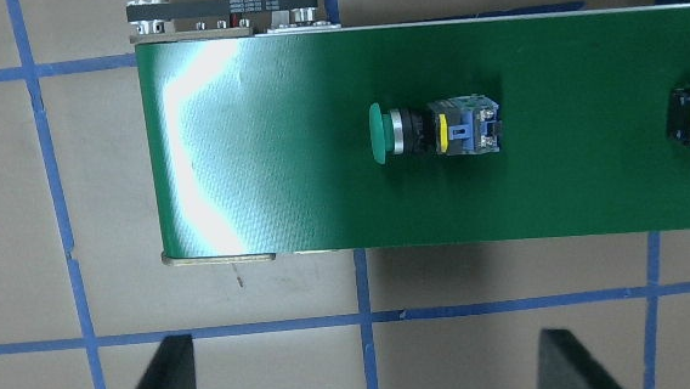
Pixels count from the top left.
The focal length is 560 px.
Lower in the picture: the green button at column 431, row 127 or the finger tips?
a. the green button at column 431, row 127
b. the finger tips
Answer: b. the finger tips
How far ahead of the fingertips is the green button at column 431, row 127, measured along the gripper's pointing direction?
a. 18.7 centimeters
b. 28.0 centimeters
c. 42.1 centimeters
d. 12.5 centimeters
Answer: a. 18.7 centimeters
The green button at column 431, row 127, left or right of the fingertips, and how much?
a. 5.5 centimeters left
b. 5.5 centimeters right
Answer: b. 5.5 centimeters right
